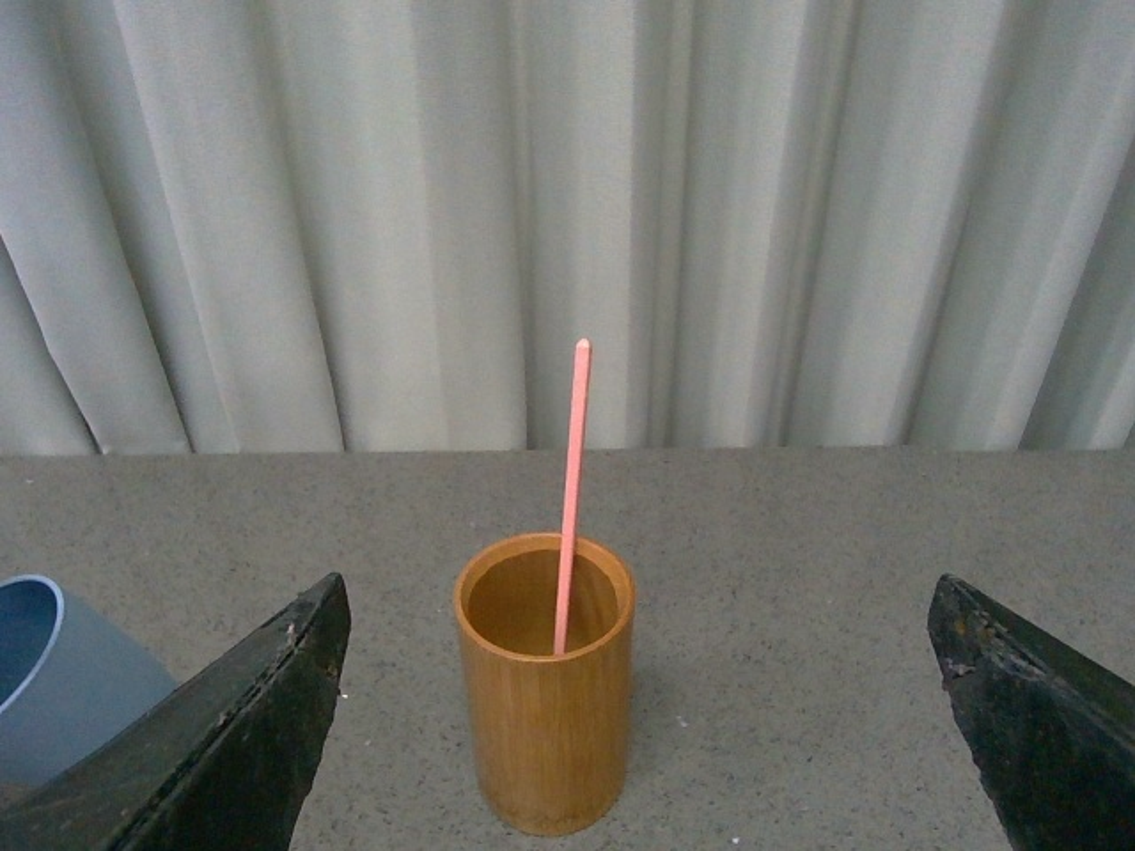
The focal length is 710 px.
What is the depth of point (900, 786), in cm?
37.0
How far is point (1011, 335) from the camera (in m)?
0.618
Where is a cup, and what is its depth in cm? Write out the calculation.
Position in the image: (550, 717)
Opposite edges: (467, 684), (630, 684)
Size in pixels = 630 - 467 = 163 px
Physical size ≈ 7.3 cm
Distance from the camera = focal length * physical size / size in pixels = 710 * 7.3 / 163 = 31.8 cm
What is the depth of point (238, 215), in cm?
53.3
